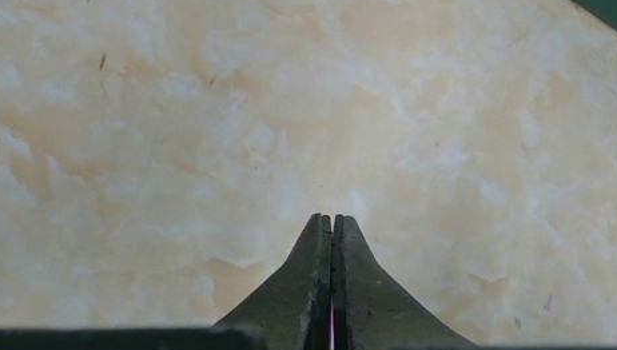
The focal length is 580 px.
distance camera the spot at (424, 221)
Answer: roughly 13.1 inches
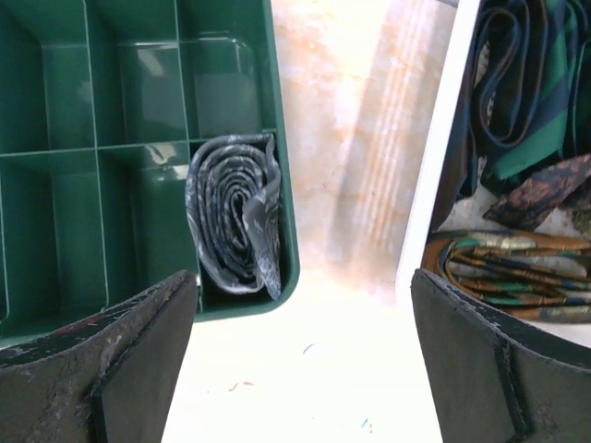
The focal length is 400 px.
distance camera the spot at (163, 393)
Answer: roughly 4.6 inches
